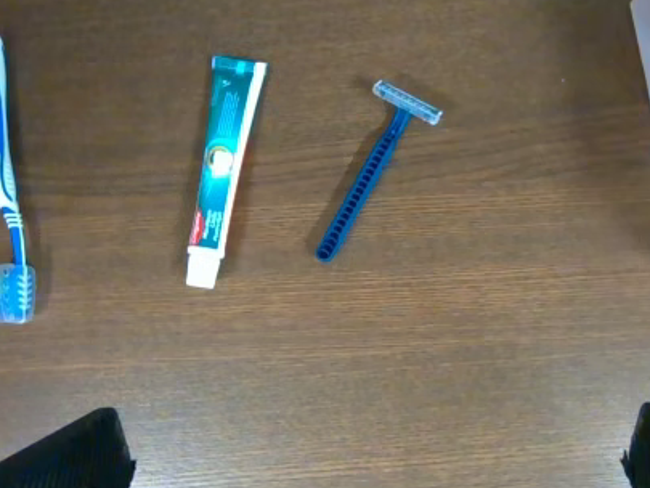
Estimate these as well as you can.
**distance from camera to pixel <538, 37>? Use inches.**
~12.5 in.

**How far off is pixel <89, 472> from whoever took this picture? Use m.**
~0.087 m.

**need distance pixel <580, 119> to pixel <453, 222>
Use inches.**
~4.0 in.

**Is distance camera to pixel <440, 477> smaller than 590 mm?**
Yep.

